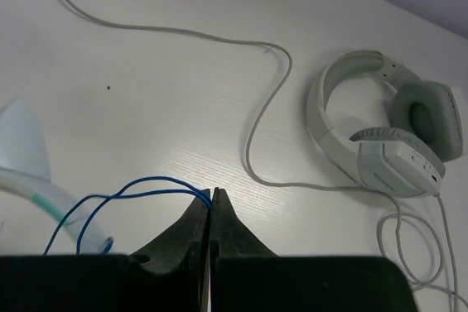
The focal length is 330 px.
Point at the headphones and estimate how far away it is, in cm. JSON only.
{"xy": [397, 160], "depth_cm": 36.2}
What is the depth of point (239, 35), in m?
0.456
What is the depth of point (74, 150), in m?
0.360
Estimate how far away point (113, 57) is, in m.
0.400
